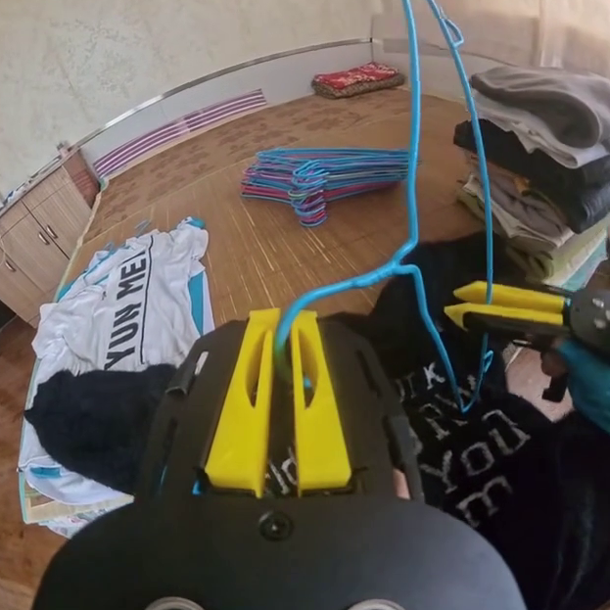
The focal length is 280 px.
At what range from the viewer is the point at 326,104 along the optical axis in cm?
143.2

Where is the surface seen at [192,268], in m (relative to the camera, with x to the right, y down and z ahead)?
(-0.257, -0.084, 0.597)

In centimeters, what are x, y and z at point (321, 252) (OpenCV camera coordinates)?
(3.5, -11.0, 56.6)

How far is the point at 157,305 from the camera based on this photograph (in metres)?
0.557

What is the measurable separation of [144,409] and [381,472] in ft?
1.341

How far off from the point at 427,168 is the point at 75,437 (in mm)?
1065

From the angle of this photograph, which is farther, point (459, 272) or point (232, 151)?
point (232, 151)

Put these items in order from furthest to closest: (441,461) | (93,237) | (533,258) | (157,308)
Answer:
1. (93,237)
2. (157,308)
3. (533,258)
4. (441,461)

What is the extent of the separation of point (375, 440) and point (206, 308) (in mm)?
504

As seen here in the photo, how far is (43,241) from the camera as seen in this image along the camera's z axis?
1.223 metres

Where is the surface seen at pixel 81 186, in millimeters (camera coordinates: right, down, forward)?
(-1331, -723, 1234)

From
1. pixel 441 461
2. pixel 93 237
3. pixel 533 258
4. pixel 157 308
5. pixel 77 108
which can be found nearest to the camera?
pixel 441 461

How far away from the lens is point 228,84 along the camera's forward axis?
1463 millimetres

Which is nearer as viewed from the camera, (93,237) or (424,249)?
(424,249)

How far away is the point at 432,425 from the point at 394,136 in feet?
3.409

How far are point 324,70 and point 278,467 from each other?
91.43 inches

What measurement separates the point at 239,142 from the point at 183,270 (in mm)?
972

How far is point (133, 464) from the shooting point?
1.024 ft

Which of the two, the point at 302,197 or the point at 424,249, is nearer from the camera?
the point at 424,249

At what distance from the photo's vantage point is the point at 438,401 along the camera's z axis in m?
0.326

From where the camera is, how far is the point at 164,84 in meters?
1.292

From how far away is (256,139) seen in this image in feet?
3.927

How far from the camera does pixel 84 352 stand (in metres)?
0.500
